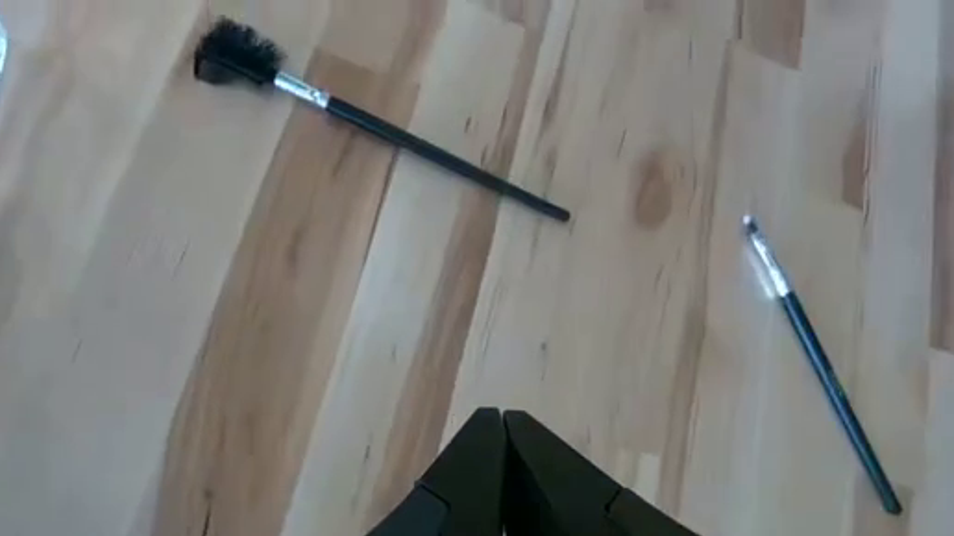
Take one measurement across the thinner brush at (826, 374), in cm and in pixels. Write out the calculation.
Real span ≈ 14.4 cm
Edges: (745, 216), (898, 514)
Span in pixels = sqrt((898 - 745)^2 + (514 - 216)^2) = 335 px
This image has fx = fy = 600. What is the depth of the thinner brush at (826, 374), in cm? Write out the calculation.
Distance from the camera = focal length * real span / span in pixels = 600 * 14.4 / 335 = 25.8 cm
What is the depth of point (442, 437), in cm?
21.3
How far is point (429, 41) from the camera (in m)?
0.247
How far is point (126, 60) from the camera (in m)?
0.213
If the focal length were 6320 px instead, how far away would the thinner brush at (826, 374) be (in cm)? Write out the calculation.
Distance from the camera = focal length * real span / span in pixels = 6320 * 14.4 / 335 = 271.7 cm
